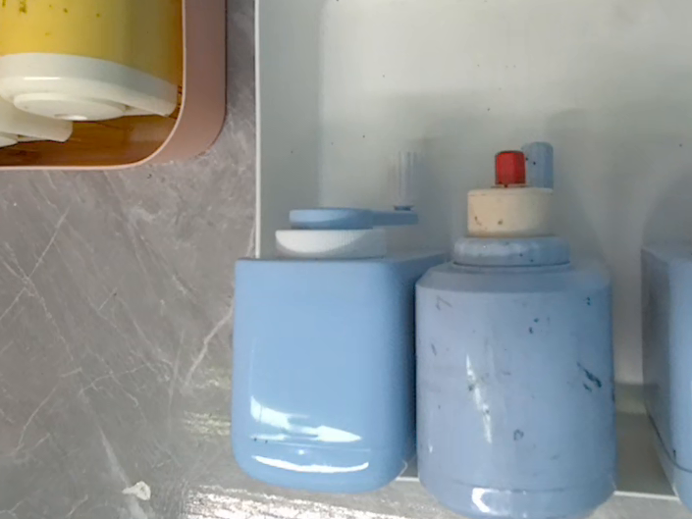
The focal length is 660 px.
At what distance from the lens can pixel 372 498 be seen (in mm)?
279

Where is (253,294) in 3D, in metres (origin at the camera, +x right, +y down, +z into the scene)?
(-0.026, 0.009, 0.202)

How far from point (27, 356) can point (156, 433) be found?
7.6cm

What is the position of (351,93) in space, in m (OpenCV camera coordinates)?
(0.003, -0.065, 0.270)

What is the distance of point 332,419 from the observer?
0.635ft

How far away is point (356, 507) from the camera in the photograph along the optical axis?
28.1 cm

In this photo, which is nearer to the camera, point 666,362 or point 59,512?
point 666,362

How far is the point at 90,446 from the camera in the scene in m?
0.327

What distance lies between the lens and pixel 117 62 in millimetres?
230

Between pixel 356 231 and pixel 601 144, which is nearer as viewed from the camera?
pixel 356 231

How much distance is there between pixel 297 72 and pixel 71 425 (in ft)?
0.620

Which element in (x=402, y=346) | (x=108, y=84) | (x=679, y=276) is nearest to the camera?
(x=679, y=276)

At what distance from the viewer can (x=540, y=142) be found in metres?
0.224

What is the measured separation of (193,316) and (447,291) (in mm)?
162

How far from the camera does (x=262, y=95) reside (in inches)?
9.54

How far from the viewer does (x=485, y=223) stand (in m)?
0.181

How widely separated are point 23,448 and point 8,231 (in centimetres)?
9.7

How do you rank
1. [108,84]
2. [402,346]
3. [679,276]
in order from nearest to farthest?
[679,276] → [402,346] → [108,84]

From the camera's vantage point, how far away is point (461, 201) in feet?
0.835

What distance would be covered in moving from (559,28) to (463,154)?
0.058 m

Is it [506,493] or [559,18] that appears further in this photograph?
[559,18]

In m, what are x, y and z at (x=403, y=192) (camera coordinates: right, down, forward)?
(0.024, -0.026, 0.260)

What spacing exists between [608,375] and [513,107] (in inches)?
4.42
